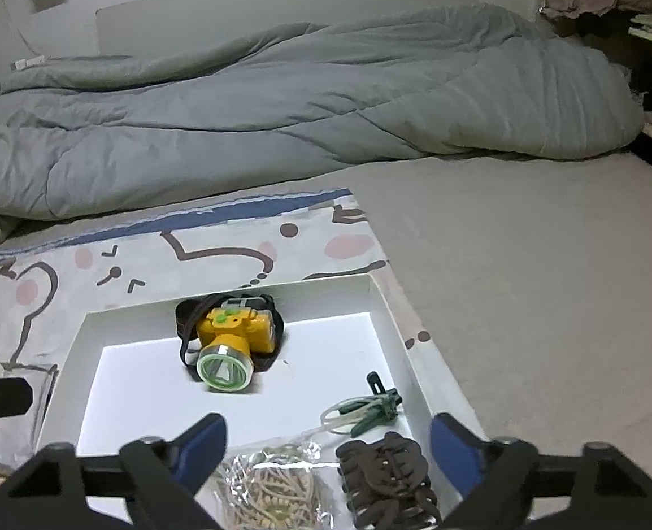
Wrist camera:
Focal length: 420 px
What depth does the camera see the surface at [476, 111] at?
I'd estimate 80.0 centimetres.

how far is it the surface at [378, 125] to the surface at [446, 270]
Straight line: 37.8 centimetres.

Which has the larger distance to the camera, the surface at [33, 355] or the surface at [446, 270]?
The surface at [446, 270] is the farther one.

Give the depth of the surface at [92, 18] relative to the camera.
Somewhere near 94.9 centimetres.

